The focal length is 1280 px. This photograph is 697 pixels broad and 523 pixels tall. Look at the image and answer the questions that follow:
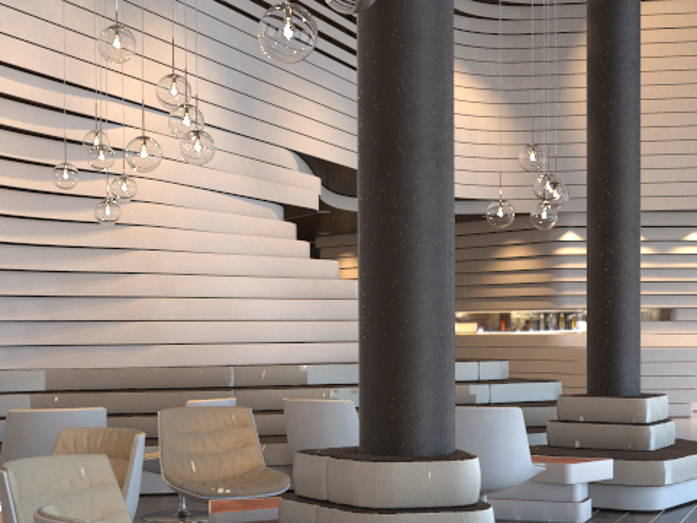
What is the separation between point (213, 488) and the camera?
21.2 ft

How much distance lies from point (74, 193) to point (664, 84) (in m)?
9.87

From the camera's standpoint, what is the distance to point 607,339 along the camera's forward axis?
8.88 meters

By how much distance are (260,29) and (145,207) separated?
6.24m

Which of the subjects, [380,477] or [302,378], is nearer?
[380,477]

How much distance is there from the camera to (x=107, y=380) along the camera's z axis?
31.4 feet

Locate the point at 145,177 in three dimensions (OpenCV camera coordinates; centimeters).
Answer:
(-154, -63, 976)

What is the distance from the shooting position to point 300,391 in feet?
32.5

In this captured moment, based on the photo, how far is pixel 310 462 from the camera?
4863mm

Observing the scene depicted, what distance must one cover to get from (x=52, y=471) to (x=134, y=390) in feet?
17.6

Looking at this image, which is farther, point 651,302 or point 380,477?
point 651,302

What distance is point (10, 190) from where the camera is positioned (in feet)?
28.9

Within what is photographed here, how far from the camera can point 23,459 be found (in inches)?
168

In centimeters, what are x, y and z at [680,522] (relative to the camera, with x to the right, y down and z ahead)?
(203, 159, 770)

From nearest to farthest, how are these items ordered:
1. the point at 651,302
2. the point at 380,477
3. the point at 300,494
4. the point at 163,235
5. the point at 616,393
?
1. the point at 380,477
2. the point at 300,494
3. the point at 616,393
4. the point at 163,235
5. the point at 651,302

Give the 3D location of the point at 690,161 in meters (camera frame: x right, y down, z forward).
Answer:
(4.42, -1.28, 16.64)

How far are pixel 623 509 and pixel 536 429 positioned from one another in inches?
83.1

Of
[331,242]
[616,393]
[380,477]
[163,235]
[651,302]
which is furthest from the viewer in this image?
[331,242]

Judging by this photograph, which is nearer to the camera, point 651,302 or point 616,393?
point 616,393

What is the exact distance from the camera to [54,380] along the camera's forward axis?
372 inches

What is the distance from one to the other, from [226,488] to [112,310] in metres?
3.40

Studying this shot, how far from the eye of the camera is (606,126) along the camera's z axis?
8964 mm

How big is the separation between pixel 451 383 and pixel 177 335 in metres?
5.25
